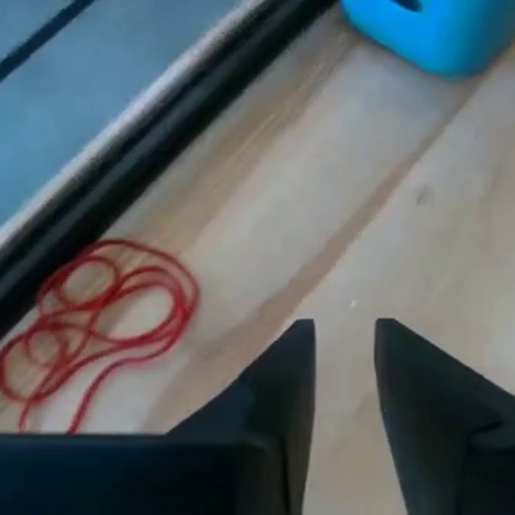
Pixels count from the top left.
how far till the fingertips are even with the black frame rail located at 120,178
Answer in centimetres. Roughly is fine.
about 11 centimetres
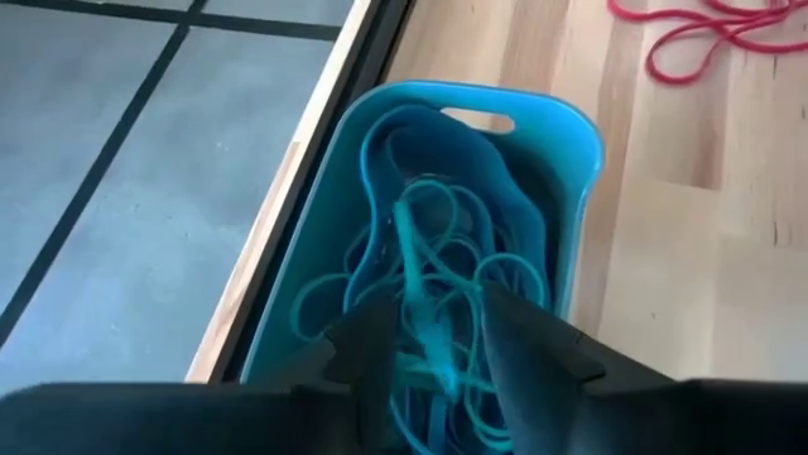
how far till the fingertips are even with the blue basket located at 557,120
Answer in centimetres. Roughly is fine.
about 7 centimetres
